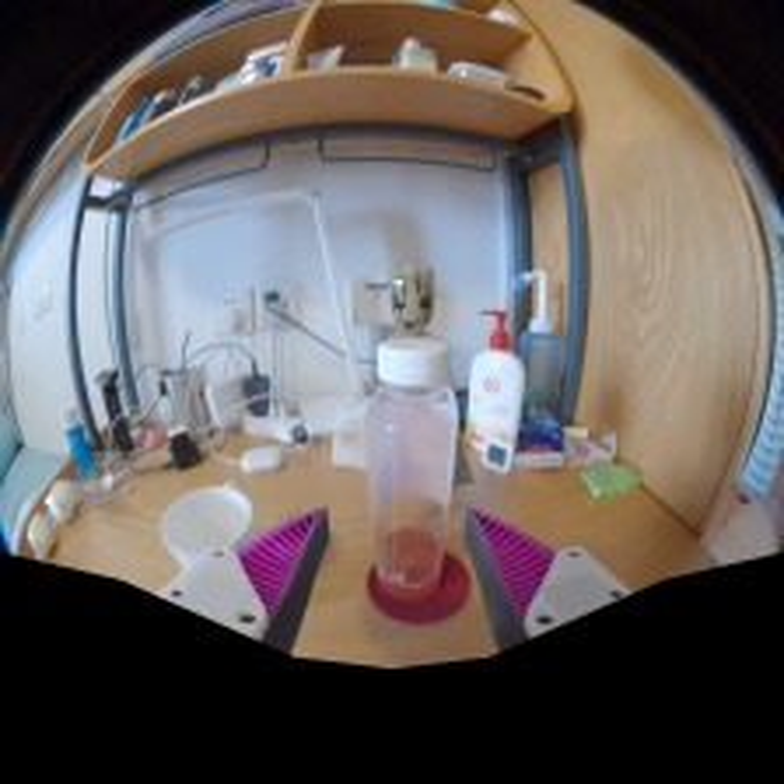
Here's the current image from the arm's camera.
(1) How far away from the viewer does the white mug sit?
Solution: 19.7 centimetres.
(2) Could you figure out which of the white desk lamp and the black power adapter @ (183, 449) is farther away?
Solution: The white desk lamp.
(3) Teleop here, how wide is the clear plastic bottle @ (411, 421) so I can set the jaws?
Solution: 4.6 centimetres.
